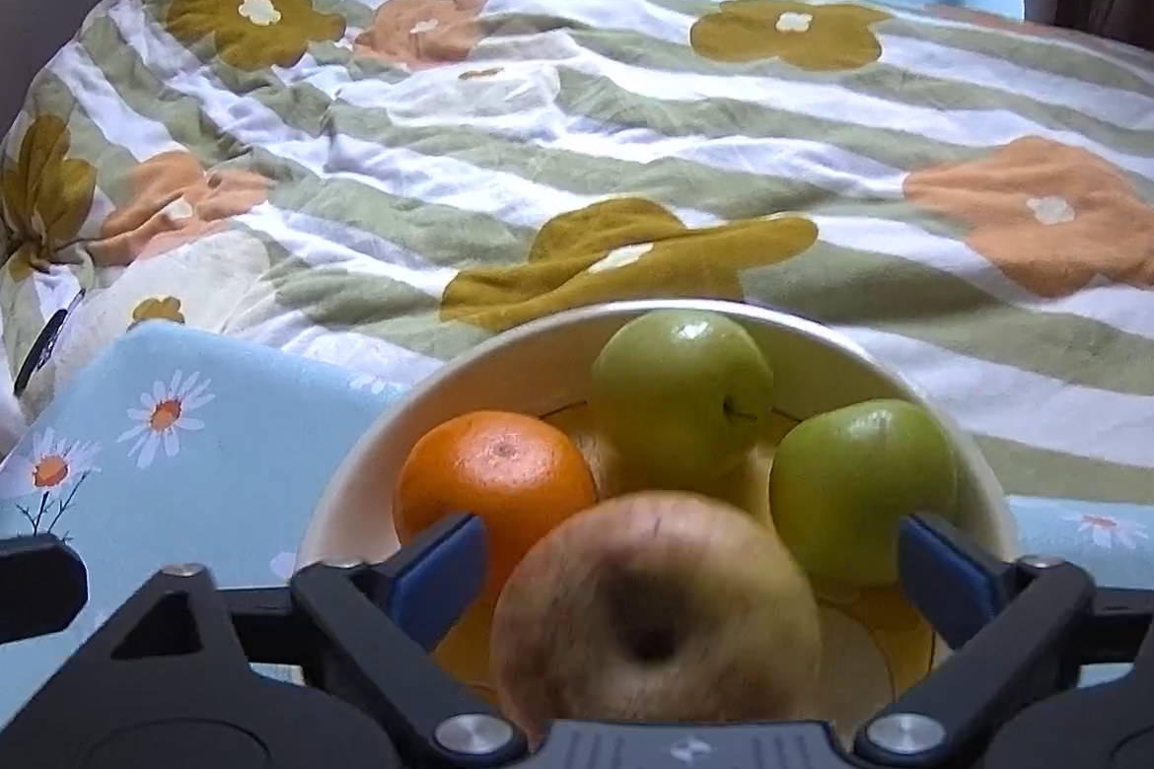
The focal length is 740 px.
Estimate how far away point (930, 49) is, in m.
0.865
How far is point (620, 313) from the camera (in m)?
0.249
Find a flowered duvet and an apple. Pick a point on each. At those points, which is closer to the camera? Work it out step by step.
Flowered duvet: pixel (369, 161), depth ≈ 78.5 cm
Apple: pixel (856, 468), depth ≈ 18.4 cm
Depths: 18.4 < 78.5
Closer: apple
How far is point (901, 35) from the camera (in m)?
0.874
